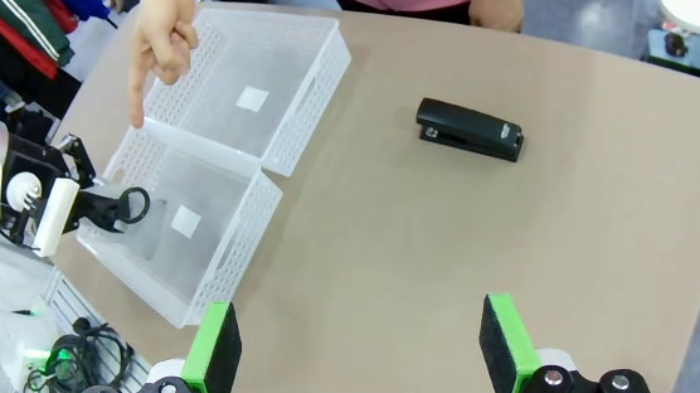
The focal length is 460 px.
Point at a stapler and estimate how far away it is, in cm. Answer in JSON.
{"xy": [468, 127], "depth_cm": 46.7}
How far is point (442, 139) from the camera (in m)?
0.52
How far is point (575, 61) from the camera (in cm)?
49.3
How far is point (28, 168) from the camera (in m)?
0.36
